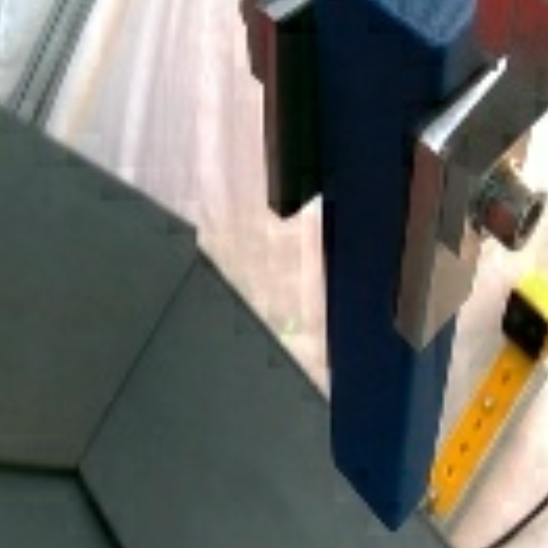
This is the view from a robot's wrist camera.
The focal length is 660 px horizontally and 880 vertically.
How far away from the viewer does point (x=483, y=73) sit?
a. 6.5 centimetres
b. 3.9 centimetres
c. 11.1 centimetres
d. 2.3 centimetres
c.

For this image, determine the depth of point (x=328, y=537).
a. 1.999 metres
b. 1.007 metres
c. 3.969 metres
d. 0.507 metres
d.

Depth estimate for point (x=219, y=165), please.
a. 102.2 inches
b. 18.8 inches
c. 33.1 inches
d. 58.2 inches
c.

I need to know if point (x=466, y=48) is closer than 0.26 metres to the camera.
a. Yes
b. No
a.

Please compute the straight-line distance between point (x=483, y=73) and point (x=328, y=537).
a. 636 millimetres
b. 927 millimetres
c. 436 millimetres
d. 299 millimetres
c.

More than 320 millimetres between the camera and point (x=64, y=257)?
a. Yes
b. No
a.

